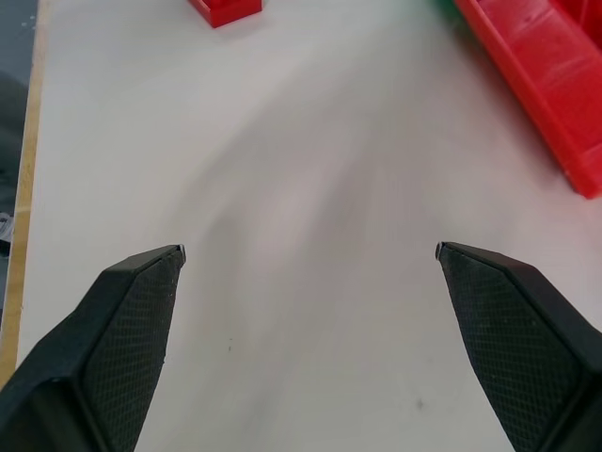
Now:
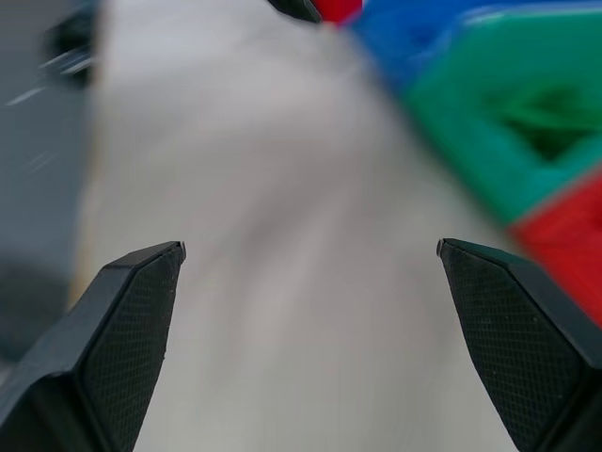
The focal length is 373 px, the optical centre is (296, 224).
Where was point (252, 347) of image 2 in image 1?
[178, 102]
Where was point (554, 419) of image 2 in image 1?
on the gripper
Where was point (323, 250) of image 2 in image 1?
[256, 34]
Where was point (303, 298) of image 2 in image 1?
[230, 70]
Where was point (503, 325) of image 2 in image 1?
on the gripper
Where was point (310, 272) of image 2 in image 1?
[241, 51]
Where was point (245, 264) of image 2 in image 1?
[181, 42]
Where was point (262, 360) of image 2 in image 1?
[186, 111]
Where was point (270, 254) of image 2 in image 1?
[206, 36]
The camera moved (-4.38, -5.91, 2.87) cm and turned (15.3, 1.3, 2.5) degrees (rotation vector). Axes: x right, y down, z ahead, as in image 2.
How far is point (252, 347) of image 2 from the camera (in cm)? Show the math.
Match in image 1: (178, 102)
Lens distortion: small
Corrected for the turn = (178, 102) rotated by (-15.3, -1.3, -2.5) degrees = (171, 210)
Disparity in y = 210 − 347 = -137 px
Pixels from centre = 210 − 224 = -14 px
Depth = (focal length × move down − pixels from centre × move ahead) / disparity = (373 × (-5.91) − (-14) × 2.87) / (-137) = (-2204.43 − (-40.18)) / (-137) = -2164.25 / (-137) = 15.8 cm
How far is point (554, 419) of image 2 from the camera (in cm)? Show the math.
Match in image 1: it moves with the camera, so can't triangulate
Depth by eye ≈ 6.0 cm
